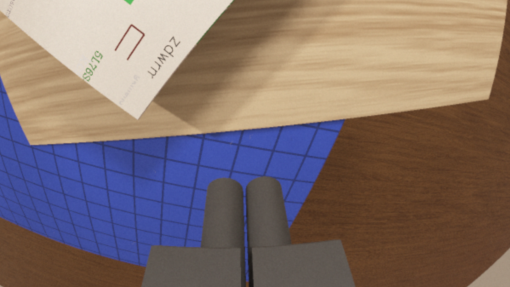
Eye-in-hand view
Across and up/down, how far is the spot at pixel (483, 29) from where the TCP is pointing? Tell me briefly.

244 mm to the right and 47 mm up.

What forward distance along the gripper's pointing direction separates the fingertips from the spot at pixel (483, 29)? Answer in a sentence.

It's 140 mm.

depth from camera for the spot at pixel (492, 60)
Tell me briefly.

213 mm from the camera.

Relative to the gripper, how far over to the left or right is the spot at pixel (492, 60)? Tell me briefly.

Something like 275 mm to the right.

